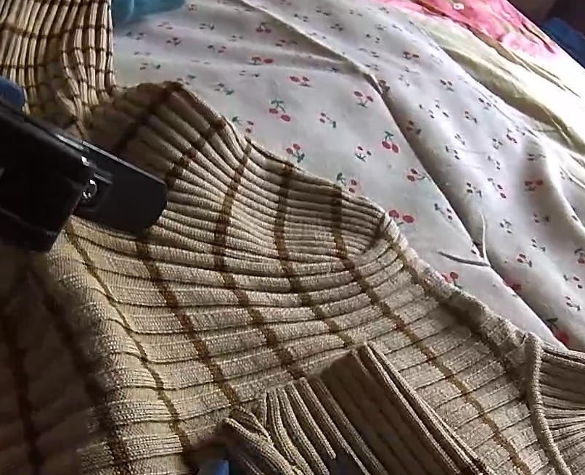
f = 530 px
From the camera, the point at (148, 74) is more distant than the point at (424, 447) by 18.3 centimetres.
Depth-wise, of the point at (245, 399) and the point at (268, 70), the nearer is the point at (245, 399).
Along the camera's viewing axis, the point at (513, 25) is 101.6 centimetres out.
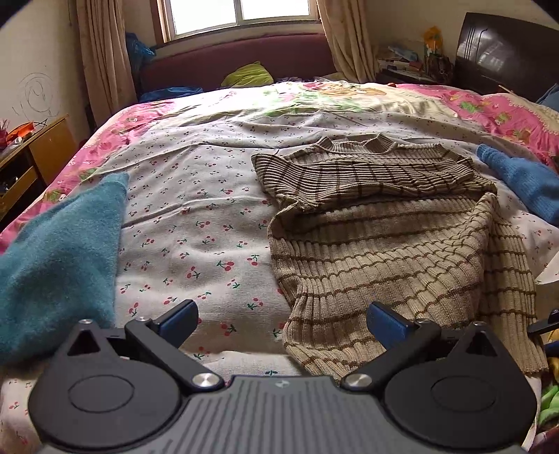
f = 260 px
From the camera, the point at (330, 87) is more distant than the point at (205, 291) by 73.0 centimetres.
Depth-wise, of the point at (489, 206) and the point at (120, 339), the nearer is the point at (120, 339).
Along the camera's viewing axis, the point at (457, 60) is 102.0 centimetres out.
